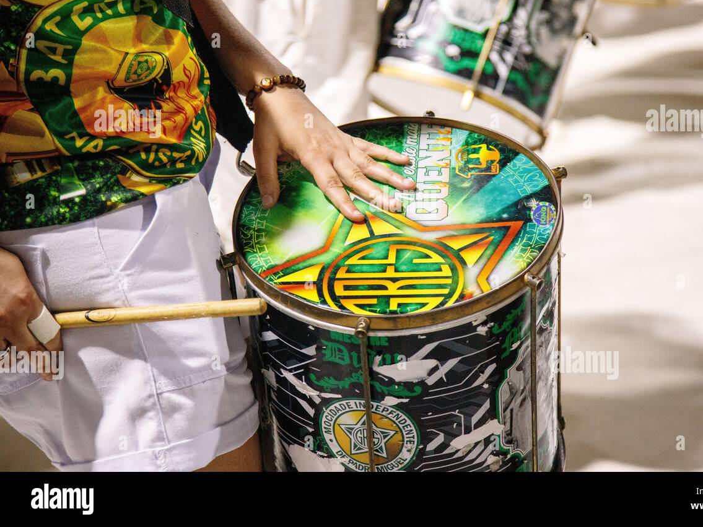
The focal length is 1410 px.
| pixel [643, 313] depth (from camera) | 2.28 meters. |
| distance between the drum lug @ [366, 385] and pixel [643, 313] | 1.02 meters. |
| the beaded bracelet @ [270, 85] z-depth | 1.52 meters. |
